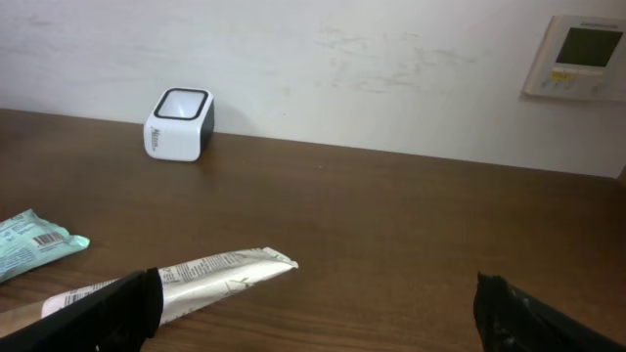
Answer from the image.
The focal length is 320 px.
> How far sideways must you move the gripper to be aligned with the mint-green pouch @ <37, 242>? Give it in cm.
left by 26.2
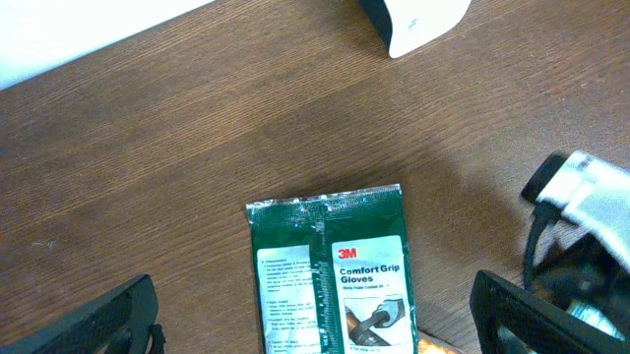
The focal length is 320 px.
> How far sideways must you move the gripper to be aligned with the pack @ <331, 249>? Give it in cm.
right by 1.4
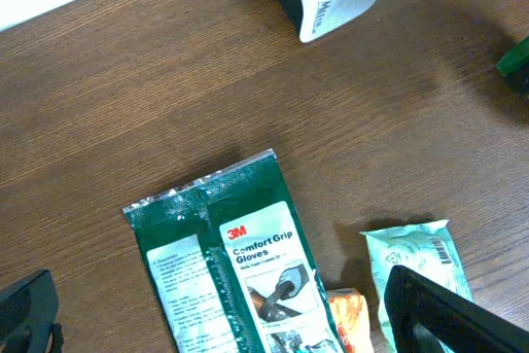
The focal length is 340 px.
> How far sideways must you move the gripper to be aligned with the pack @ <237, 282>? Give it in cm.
right by 1.2
